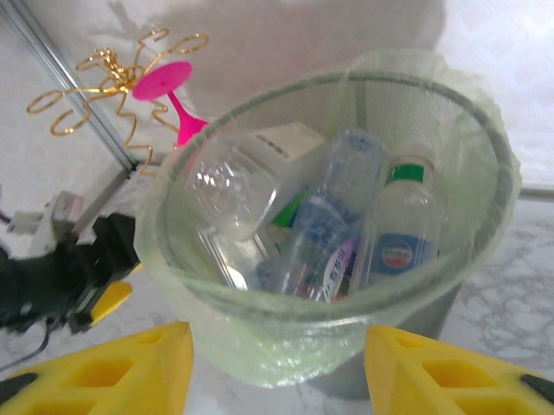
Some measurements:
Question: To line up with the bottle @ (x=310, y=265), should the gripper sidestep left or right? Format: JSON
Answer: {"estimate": "right"}

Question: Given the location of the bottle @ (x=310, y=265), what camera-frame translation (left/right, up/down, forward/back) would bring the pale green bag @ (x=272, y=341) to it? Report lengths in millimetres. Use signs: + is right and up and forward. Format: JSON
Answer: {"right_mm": 27, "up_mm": 31, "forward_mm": 65}

